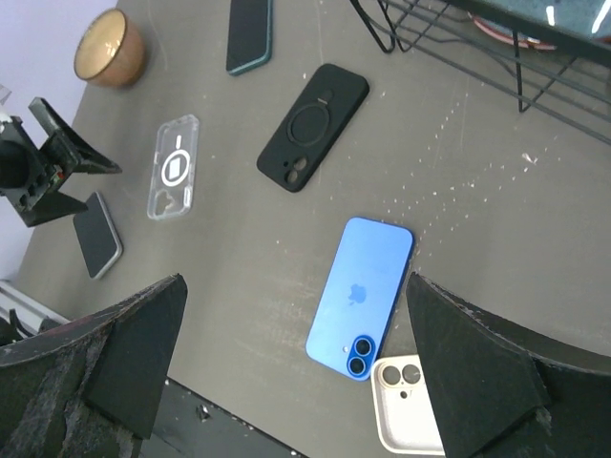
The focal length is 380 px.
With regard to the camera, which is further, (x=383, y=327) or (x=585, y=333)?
(x=383, y=327)

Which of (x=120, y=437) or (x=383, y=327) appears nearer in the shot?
(x=120, y=437)

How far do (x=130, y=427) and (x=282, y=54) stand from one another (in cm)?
48.4

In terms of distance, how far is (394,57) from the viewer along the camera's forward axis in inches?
16.02

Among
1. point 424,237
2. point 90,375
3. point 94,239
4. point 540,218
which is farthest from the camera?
point 94,239

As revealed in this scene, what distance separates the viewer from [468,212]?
1.089ft

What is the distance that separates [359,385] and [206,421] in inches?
7.29

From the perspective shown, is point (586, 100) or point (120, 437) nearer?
point (120, 437)

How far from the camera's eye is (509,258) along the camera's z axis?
308mm

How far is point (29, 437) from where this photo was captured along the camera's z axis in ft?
0.21

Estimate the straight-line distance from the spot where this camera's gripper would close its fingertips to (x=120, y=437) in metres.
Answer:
0.08

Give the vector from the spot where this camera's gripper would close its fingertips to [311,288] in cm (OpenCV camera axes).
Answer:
(1.0, 3.8, 23.9)

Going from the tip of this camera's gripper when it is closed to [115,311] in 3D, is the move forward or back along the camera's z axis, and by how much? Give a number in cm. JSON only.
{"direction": "back", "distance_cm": 4.8}

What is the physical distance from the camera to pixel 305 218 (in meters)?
0.41

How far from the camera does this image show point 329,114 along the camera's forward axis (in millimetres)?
417

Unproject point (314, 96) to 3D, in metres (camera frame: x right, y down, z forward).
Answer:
(0.011, -0.157, 0.434)

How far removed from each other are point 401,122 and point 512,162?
11.4cm

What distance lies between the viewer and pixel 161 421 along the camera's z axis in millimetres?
438

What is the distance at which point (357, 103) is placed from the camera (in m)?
0.41

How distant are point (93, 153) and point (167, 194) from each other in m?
0.11

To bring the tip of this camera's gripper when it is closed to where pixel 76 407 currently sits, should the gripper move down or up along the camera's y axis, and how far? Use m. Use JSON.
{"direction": "down", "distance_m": 0.017}

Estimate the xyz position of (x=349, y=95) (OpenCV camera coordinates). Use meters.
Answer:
(0.049, -0.150, 0.410)

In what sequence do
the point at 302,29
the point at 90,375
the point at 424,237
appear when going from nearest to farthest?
the point at 90,375 → the point at 424,237 → the point at 302,29

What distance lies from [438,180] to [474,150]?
4.1cm

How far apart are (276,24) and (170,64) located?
20.6 centimetres

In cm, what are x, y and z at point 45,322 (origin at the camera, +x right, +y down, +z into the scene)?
(-42.0, 14.7, 59.8)

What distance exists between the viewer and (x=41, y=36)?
2.262ft
